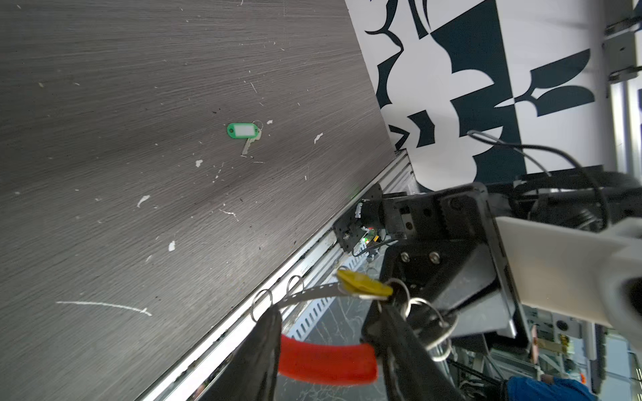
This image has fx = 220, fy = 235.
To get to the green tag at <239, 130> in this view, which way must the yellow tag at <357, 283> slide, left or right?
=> Left.
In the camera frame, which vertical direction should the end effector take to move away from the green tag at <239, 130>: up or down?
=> Down.
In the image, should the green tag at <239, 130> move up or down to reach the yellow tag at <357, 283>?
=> Down.
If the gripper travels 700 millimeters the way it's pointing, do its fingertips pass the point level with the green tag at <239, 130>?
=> Yes.
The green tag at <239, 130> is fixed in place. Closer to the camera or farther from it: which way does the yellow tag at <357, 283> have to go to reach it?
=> Farther.
